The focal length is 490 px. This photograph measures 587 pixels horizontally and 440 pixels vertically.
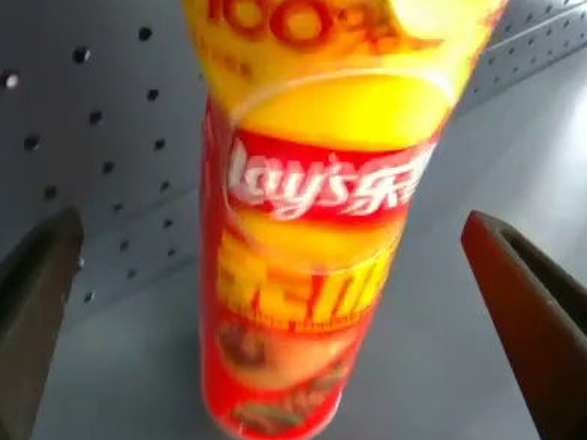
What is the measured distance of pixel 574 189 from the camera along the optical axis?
0.348 meters

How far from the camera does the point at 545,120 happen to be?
409mm

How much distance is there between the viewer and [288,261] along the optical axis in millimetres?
116

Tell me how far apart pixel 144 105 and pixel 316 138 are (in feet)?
0.487

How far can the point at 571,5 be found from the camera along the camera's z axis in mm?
431

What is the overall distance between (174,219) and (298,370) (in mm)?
146

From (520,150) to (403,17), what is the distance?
33.6 centimetres

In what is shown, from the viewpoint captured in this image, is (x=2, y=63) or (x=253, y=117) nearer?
(x=253, y=117)

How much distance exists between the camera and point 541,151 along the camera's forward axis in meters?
0.377

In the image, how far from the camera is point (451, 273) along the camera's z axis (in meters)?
0.287

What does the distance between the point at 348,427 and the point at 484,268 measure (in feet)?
0.424

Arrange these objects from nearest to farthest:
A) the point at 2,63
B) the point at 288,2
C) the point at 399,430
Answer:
the point at 288,2, the point at 2,63, the point at 399,430

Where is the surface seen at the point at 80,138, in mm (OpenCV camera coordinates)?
(-94, -36, 207)

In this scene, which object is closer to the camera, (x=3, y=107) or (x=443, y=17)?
(x=443, y=17)

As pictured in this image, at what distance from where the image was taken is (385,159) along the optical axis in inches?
3.88

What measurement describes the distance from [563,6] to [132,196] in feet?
1.270

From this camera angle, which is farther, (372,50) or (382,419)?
(382,419)

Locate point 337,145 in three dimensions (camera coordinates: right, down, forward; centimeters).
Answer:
(0.8, -1.4, 9.4)

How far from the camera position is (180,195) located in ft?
0.853

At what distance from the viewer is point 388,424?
221mm

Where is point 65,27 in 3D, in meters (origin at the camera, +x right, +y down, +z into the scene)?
(-0.086, -0.073, 0.178)

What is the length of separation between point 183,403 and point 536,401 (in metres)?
0.164

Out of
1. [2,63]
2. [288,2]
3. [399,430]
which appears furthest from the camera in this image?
[399,430]
